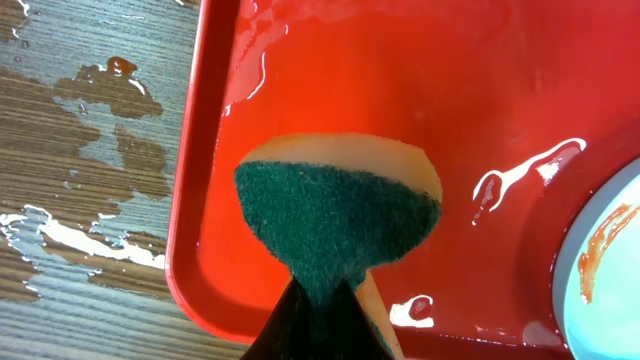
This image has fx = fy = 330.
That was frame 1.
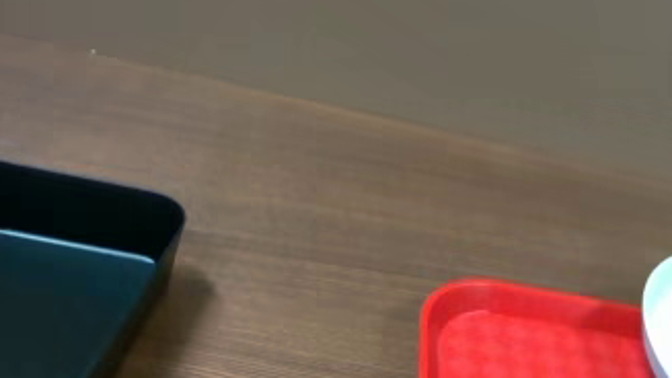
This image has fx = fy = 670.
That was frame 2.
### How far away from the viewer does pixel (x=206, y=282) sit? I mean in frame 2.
Depth: 15.0 inches.

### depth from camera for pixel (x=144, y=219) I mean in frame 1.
Estimated at 7.0 inches.

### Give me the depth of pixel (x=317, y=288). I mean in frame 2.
Approximately 15.4 inches.

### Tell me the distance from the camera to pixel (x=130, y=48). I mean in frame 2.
Approximately 24.3 inches.

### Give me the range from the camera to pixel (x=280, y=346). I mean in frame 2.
The camera is 13.6 inches from pixel (x=280, y=346).

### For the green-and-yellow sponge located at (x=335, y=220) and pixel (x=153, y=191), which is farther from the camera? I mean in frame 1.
Pixel (x=153, y=191), it's more distant.

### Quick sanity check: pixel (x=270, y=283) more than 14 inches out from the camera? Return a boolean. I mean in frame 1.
False

